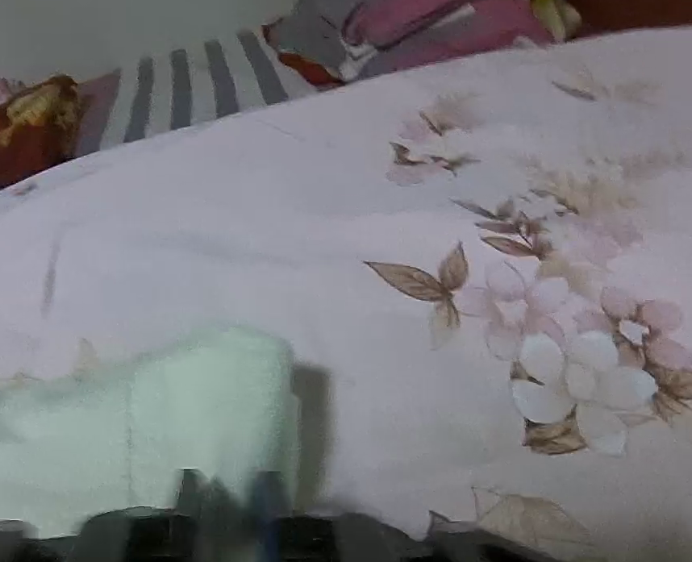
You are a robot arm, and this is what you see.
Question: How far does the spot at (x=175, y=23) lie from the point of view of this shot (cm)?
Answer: 167.6 cm

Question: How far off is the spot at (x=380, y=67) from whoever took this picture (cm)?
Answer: 116.1 cm

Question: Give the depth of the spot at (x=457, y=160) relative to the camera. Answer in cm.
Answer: 35.3 cm

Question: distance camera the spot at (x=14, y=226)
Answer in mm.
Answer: 371 mm

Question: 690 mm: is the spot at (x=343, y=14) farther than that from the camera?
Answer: yes

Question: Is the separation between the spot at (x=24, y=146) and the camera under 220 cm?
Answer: yes

